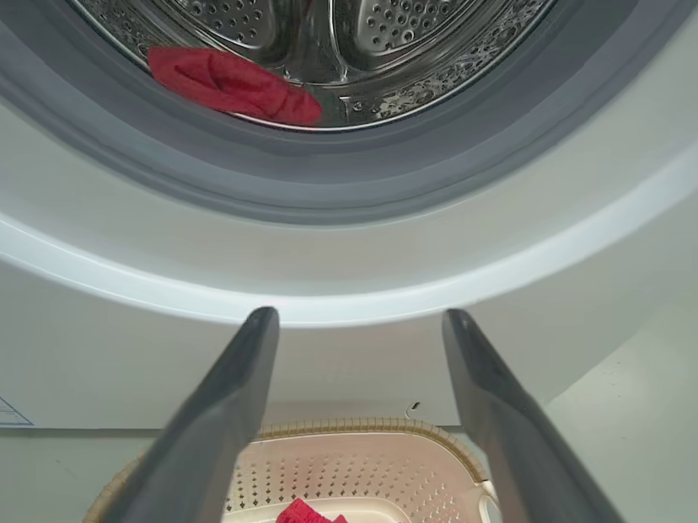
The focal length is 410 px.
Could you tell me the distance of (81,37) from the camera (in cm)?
19.1

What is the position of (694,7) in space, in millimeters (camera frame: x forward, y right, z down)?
(146, 136, -101)

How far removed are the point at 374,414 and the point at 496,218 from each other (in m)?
0.238

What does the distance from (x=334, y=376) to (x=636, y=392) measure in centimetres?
47.9

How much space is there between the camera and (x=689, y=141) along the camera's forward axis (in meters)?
0.193

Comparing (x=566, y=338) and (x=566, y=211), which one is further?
(x=566, y=338)

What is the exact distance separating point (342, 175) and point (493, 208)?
8.7 centimetres

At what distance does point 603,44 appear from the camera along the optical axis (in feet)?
0.523

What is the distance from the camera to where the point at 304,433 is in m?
0.310

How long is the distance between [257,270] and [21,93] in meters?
0.141

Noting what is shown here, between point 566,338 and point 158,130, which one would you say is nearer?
point 158,130

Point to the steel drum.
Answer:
(335,8)

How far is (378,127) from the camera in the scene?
246 mm

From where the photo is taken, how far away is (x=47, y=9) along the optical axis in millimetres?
176

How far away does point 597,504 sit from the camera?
5.1cm

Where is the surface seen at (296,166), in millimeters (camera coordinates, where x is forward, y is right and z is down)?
(221, -28, -51)

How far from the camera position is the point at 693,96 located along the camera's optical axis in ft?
0.579

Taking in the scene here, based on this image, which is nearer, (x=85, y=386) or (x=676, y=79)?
(x=676, y=79)
